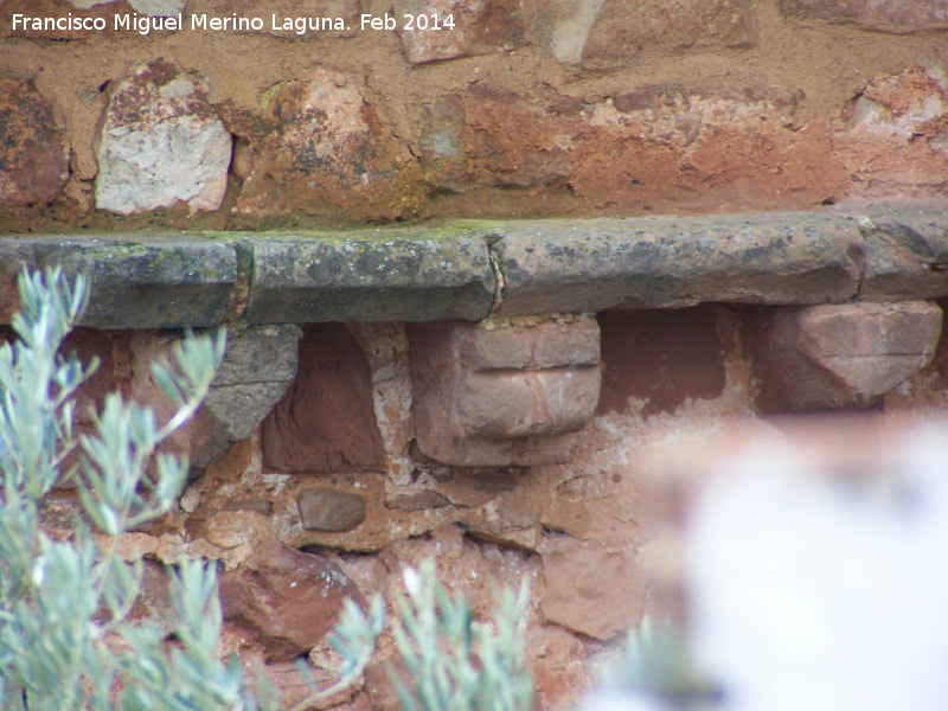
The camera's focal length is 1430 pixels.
breadth of the red sandstone block located at (503, 390) - 0.25 metres
the gray stone ledge located at (680, 262) real-world length - 0.48 metres
